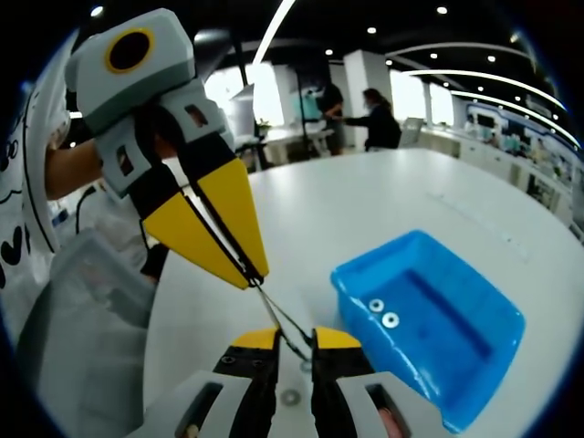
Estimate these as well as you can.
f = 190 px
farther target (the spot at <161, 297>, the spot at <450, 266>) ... the spot at <161, 297>
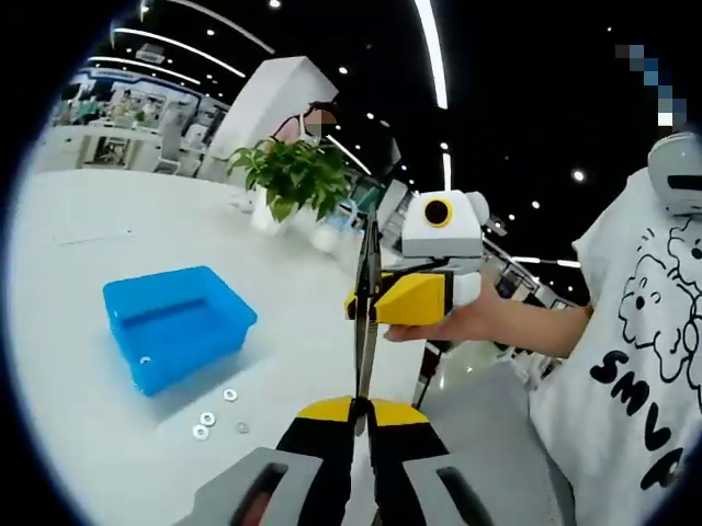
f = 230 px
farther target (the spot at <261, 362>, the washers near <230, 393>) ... the spot at <261, 362>
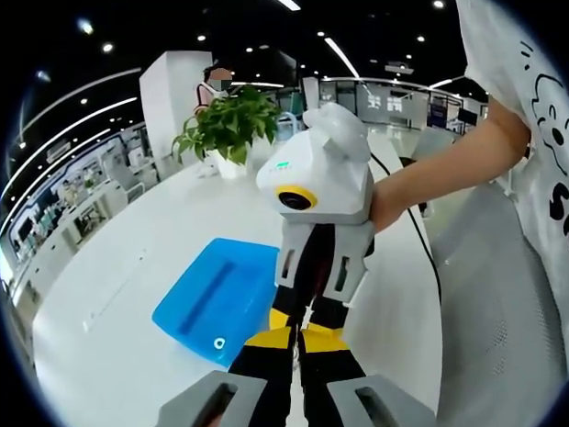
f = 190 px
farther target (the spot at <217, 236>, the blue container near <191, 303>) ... the spot at <217, 236>
